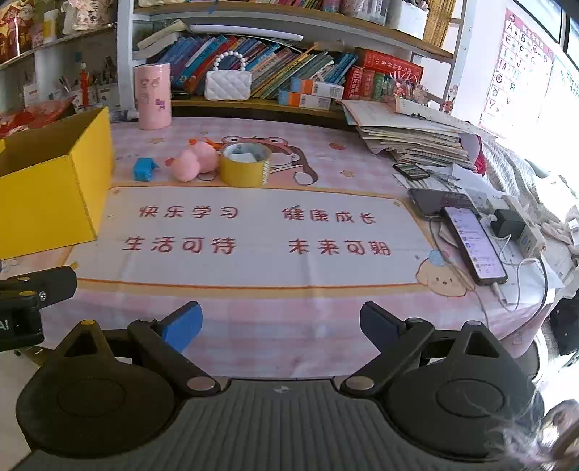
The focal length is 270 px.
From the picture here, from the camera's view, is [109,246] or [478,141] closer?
[109,246]

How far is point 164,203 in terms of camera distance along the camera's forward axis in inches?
13.85

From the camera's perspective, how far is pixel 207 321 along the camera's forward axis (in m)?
0.233

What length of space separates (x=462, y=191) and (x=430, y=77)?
477mm

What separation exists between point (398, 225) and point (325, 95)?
0.478 meters

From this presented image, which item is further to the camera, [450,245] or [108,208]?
[450,245]

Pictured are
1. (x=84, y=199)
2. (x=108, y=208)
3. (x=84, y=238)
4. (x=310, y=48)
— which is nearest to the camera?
(x=84, y=199)

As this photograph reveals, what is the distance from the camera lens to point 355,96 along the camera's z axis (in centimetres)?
74.0

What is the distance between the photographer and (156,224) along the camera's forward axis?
31.9 centimetres

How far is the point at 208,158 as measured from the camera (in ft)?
1.291

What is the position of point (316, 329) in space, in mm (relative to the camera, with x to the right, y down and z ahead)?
(35, 82, 241)

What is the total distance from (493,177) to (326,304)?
1036 mm

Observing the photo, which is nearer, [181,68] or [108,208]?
[108,208]

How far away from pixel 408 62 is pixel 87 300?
0.971 m

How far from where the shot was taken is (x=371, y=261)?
1.039ft

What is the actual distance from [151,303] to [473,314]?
14.64 inches

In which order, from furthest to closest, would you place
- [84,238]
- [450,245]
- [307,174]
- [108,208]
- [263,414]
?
1. [307,174]
2. [450,245]
3. [108,208]
4. [84,238]
5. [263,414]

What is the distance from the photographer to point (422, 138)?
0.527 m

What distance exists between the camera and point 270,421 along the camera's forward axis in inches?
1.77

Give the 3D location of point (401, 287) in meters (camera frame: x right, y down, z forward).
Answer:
(0.144, 0.055, 0.291)

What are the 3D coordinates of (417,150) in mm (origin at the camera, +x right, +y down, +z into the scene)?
(326, -211, 552)

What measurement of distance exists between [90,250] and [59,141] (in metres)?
0.249

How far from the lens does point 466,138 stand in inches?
20.04
